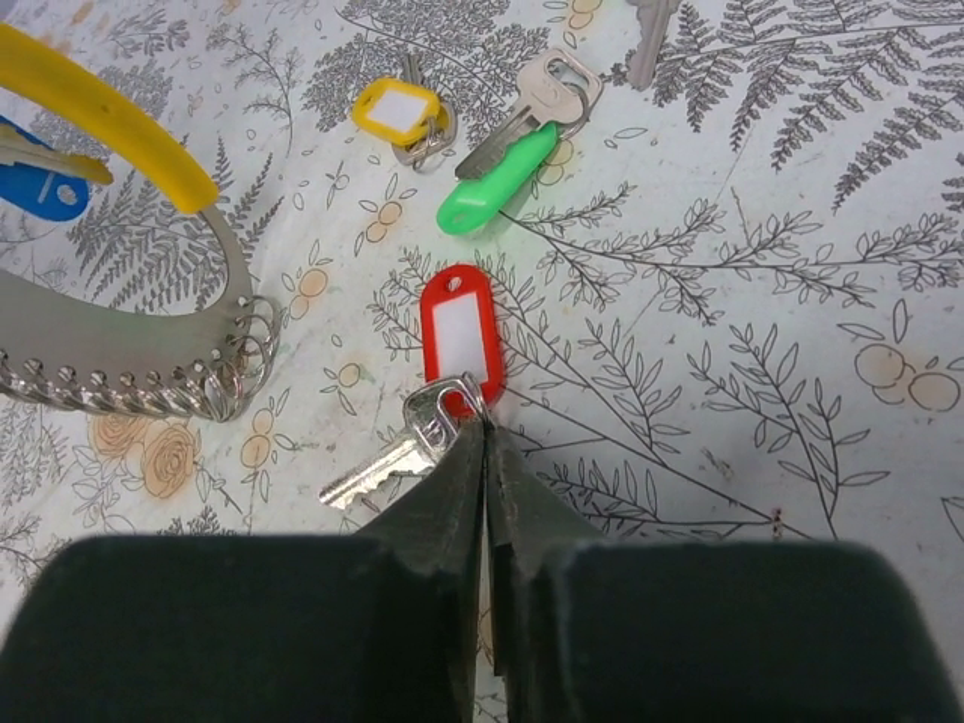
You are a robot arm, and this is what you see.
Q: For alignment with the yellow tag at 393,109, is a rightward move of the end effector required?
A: No.
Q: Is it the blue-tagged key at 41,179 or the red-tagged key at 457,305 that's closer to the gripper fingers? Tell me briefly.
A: The red-tagged key.
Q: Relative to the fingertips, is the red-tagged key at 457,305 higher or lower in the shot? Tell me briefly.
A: The red-tagged key at 457,305 is higher in the shot.
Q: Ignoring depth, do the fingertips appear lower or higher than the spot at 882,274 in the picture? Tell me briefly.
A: In the picture, the fingertips appear lower than the spot at 882,274.
